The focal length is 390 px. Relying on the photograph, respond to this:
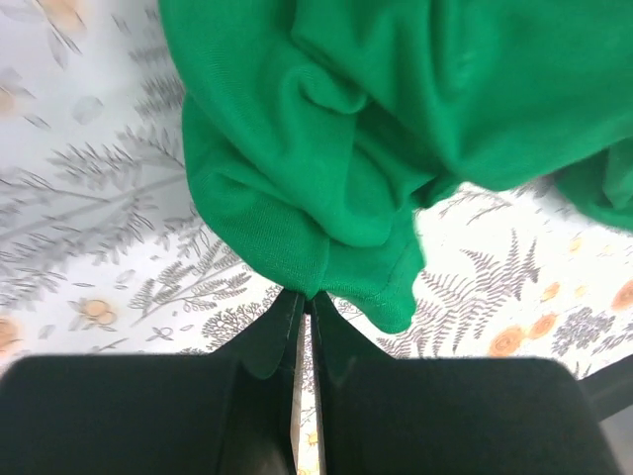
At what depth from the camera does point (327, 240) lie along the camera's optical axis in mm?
141

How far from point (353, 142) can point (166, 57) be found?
0.08 meters

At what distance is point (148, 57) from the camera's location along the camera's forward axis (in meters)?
0.15

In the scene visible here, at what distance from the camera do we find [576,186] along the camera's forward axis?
0.795ft

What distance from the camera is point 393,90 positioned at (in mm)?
139

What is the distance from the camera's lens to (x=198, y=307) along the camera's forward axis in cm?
20.4

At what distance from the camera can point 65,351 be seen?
0.19 meters

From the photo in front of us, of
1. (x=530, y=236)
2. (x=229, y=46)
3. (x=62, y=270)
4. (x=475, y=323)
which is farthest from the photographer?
(x=475, y=323)

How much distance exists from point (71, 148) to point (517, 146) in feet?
0.56

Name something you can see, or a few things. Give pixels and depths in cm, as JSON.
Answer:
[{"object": "green shirt", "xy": [346, 148], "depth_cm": 14.2}]

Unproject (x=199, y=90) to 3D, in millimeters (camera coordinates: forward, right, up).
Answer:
(122, -35, 48)

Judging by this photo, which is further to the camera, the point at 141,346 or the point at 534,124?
the point at 141,346

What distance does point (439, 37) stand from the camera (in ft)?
0.44

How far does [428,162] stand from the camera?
15.7cm

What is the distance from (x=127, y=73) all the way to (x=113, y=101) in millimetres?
12

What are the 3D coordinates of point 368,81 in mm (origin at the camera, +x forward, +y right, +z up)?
(137, 21, 57)

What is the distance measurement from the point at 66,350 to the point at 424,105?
0.648ft

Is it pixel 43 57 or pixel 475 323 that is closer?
pixel 43 57
